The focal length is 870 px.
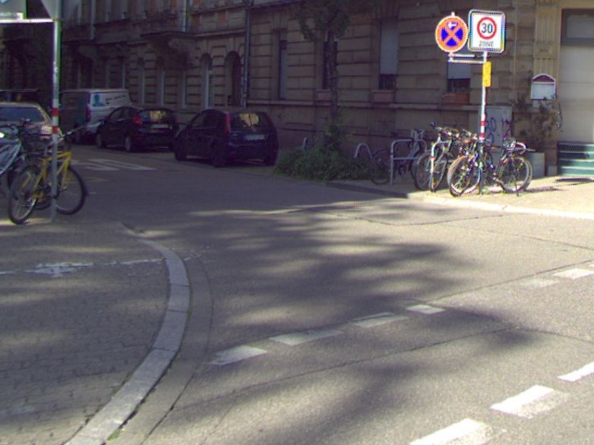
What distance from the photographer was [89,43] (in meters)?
41.5

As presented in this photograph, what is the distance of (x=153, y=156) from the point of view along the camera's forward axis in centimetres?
2528

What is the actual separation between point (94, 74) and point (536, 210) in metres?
32.7

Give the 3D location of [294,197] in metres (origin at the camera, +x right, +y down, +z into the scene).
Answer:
(-0.03, -0.42, 14.67)

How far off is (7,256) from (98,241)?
4.31 feet

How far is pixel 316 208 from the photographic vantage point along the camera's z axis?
43.2 ft

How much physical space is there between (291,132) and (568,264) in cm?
1866

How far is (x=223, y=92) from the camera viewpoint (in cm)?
3074

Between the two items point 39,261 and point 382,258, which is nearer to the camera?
point 39,261

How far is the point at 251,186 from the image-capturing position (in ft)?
54.5

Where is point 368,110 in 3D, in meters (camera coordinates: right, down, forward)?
(1.95, -2.92, 23.45)

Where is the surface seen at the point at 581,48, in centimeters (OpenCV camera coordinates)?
(640, -375, 1900)

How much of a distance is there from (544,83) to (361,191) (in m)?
5.33

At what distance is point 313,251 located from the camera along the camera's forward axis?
8.99 meters

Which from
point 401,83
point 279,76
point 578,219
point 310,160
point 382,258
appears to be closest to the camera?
point 382,258

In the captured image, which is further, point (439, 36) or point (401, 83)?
point (401, 83)

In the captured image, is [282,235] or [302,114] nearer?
[282,235]

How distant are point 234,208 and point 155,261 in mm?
4706

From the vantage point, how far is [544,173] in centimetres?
1823

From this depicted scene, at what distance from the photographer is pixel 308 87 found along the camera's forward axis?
26.0 meters

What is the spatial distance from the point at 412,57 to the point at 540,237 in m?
12.2

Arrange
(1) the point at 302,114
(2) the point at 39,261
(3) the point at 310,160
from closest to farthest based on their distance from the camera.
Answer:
(2) the point at 39,261
(3) the point at 310,160
(1) the point at 302,114

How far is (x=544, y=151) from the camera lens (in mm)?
18125
